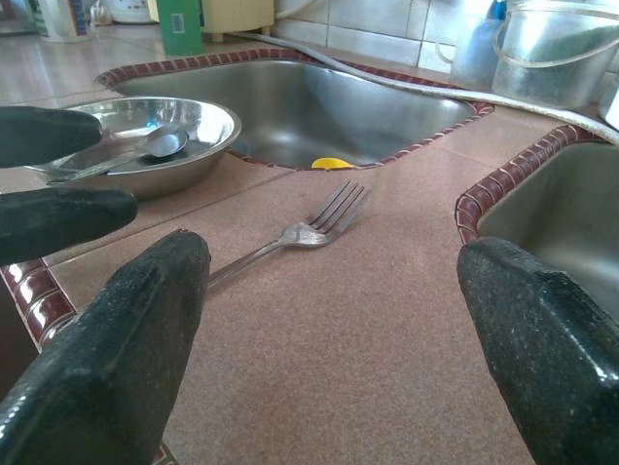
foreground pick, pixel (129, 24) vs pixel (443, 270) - Pixel (443, 270).
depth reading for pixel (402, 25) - 593 millimeters.
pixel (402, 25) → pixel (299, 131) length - 232 millimeters.
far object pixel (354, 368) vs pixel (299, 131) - Pixel (299, 131).
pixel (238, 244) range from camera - 209 millimeters.
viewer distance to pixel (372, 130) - 595 millimeters.
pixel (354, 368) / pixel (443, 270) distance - 77 millimeters.
